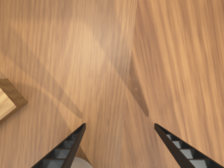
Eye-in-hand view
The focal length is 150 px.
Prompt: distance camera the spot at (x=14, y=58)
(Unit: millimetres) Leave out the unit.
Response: 162

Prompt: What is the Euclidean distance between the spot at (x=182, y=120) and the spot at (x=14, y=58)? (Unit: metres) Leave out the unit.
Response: 0.20

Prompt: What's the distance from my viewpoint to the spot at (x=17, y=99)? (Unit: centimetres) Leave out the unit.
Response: 15

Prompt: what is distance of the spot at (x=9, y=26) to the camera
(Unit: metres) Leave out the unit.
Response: 0.16

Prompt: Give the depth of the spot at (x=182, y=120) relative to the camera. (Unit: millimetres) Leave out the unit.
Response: 173

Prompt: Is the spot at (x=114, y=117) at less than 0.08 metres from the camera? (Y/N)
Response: N.

